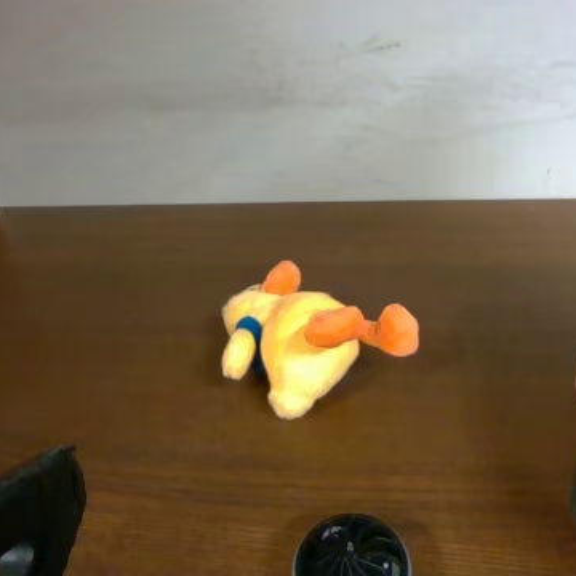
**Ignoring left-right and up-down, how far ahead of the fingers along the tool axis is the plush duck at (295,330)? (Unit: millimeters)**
204

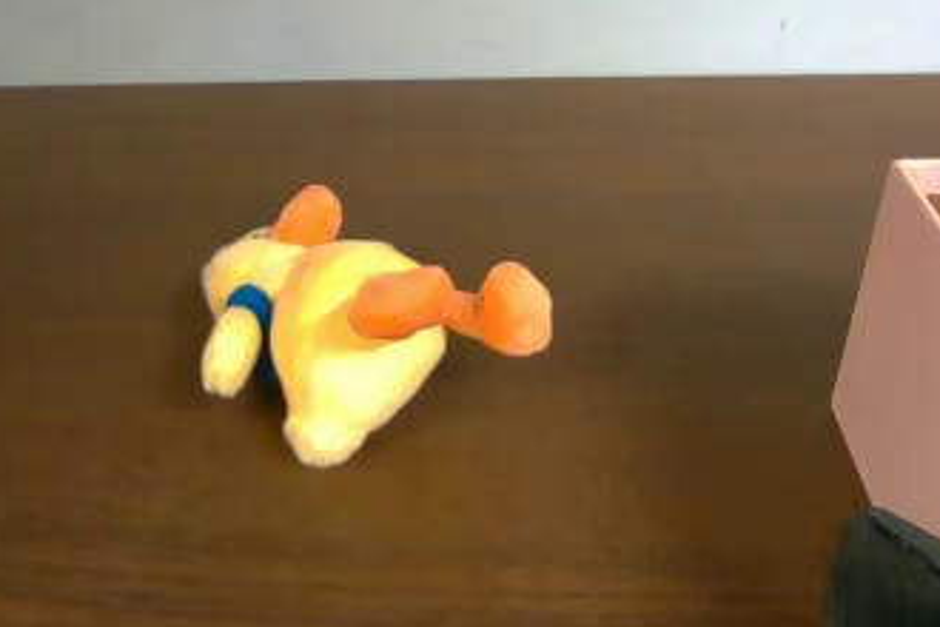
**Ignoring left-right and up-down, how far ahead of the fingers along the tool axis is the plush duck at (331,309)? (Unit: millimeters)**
204

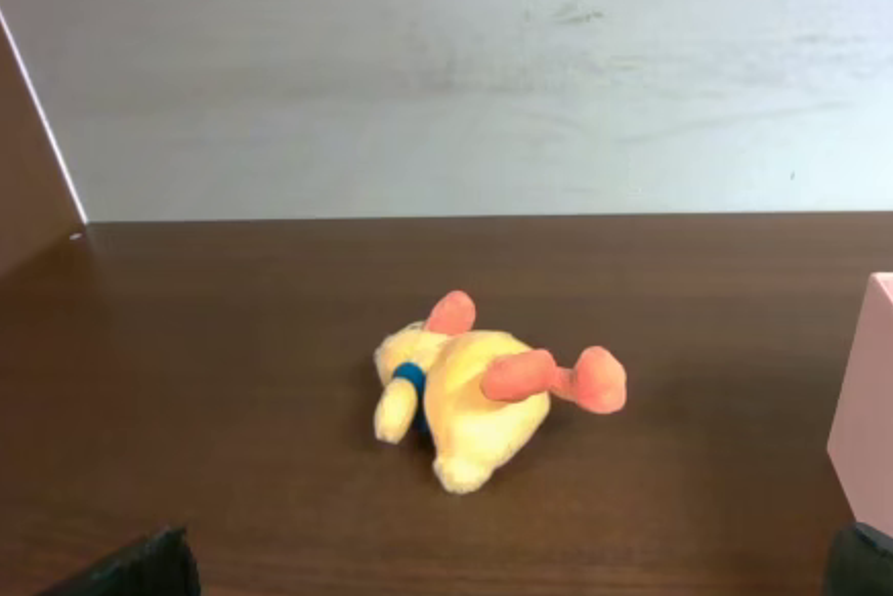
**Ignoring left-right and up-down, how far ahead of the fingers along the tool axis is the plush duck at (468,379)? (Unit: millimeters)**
204

